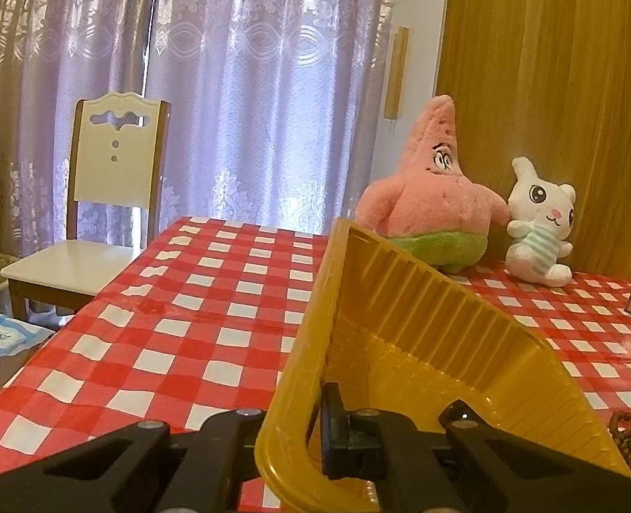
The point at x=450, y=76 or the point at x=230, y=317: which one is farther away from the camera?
the point at x=450, y=76

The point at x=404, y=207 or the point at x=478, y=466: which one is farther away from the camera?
the point at x=404, y=207

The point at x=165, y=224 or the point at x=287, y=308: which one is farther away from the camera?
the point at x=165, y=224

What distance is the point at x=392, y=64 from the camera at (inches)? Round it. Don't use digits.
thirty-nine inches

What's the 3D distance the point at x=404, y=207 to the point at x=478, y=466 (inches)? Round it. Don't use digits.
twenty inches

